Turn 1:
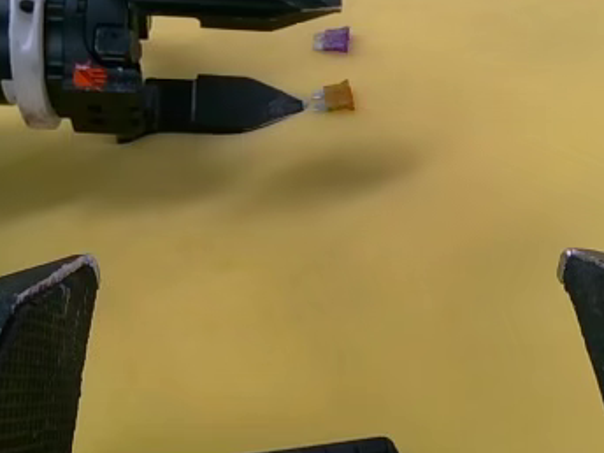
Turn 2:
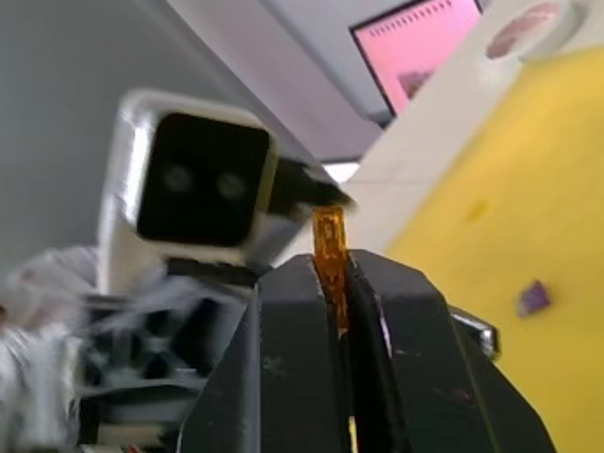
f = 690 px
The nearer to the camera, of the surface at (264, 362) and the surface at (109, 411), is the surface at (264, 362).
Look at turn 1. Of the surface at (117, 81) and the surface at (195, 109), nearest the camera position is the surface at (117, 81).
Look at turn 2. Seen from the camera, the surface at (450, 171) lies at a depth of 60.6 cm.
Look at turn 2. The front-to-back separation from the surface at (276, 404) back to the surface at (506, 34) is 67.2 cm.
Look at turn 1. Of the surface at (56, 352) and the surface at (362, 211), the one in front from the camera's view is the surface at (56, 352).
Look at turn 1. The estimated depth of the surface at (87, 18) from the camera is 25.4 cm.
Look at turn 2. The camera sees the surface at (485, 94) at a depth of 67.5 cm.
